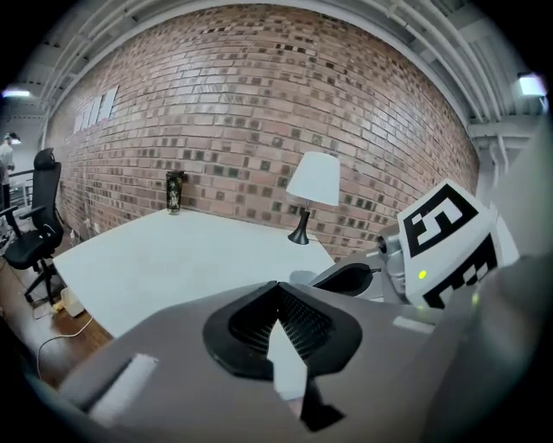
closer to viewer pixel (194, 203) vs pixel (276, 270): pixel (276, 270)
pixel (361, 238) to pixel (212, 126) dist: 41.0 inches
nearer to lens (pixel (167, 234) / pixel (311, 221)): pixel (167, 234)
range pixel (276, 270) to pixel (212, 112): 30.1 inches
pixel (361, 238) depth: 28.4 inches
distance from camera to pixel (212, 126): 20.7 inches
depth of pixel (212, 112): 19.8 inches
